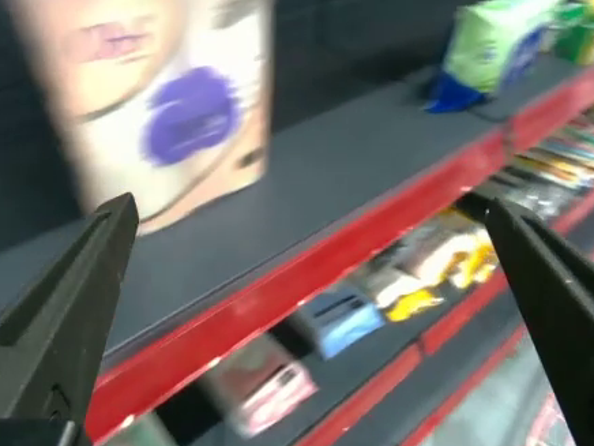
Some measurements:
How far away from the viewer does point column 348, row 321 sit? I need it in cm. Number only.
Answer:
75.7
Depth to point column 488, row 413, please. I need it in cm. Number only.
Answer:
119.9
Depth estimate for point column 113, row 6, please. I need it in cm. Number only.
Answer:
25.5
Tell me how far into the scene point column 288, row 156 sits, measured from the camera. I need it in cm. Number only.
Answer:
44.5
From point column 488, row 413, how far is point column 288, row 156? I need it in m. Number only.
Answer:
1.083
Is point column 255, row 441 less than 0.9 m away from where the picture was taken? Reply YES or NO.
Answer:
YES
